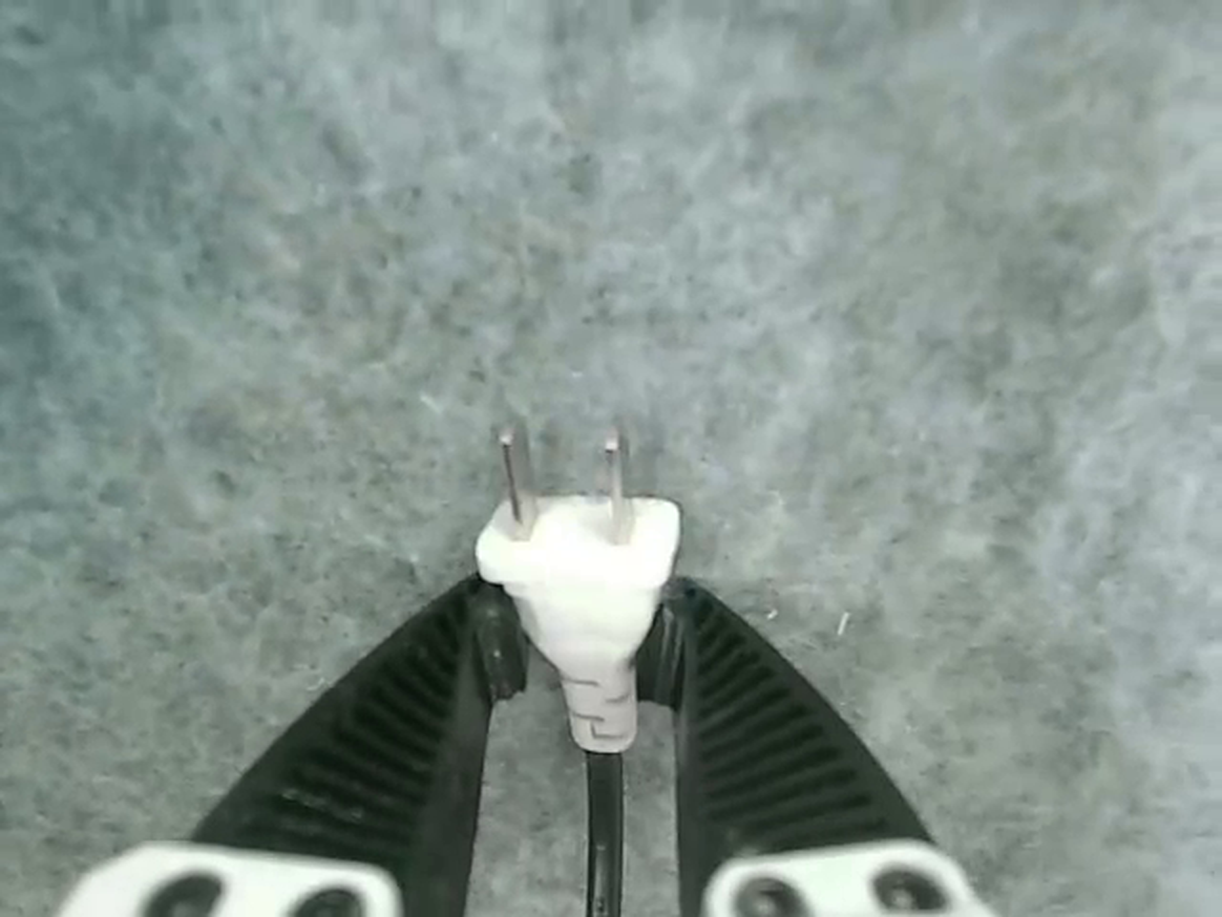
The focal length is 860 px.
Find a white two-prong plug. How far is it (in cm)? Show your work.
Pixel: (583, 564)
Edge pixels: (478, 564), (657, 603)
Size in pixels = √((657 − 478)² + (603 − 564)²) = 183 px
True size ≈ 2.3 cm
Distance from the camera = focal length × true size ÷ size in pixels = 860 × 2.3 ÷ 183 = 10.8 cm
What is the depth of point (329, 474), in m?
0.110
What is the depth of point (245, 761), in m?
0.131
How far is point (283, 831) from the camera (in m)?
0.079
